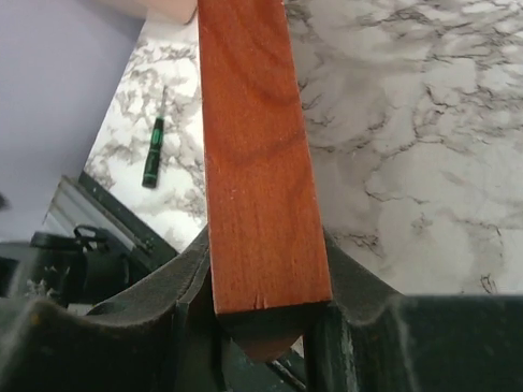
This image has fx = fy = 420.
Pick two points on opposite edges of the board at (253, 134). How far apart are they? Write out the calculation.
Real size ≈ 1.9 cm
Endpoints: (204, 137), (304, 131)
Size in the image = √((304 - 204)² + (137 - 131)²) = 100 px
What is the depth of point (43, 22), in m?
0.637
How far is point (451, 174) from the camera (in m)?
0.312
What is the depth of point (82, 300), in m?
0.478
